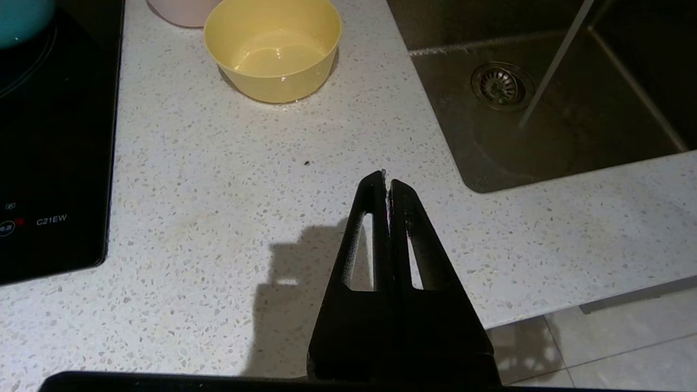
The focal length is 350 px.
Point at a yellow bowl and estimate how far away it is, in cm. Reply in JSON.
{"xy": [269, 37], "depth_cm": 34.8}
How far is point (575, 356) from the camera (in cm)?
94.1
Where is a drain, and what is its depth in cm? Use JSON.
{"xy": [502, 83], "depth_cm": 61.8}
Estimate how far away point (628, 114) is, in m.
0.59
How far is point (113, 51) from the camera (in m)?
0.34
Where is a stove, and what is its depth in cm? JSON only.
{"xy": [59, 68], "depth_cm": 32.6}
